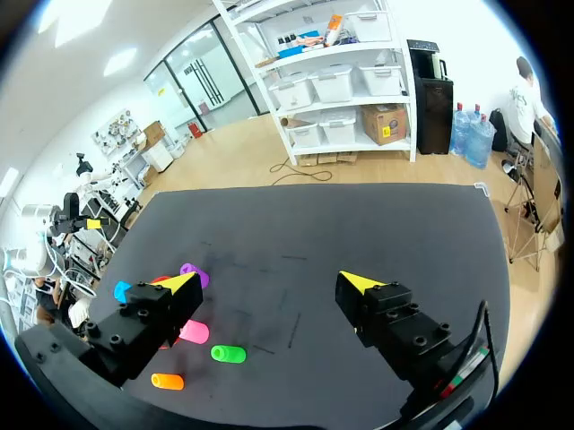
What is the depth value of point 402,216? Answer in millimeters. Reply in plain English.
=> The z-distance from the camera to point 402,216 is 281 millimeters.
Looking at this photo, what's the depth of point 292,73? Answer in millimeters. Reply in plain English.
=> Looking through the camera, point 292,73 is about 1378 millimeters away.
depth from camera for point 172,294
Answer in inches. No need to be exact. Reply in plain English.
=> The estimated depth of point 172,294 from the camera is 3 inches.
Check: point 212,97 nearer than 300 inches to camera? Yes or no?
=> Yes
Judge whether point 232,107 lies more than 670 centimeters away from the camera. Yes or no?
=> No
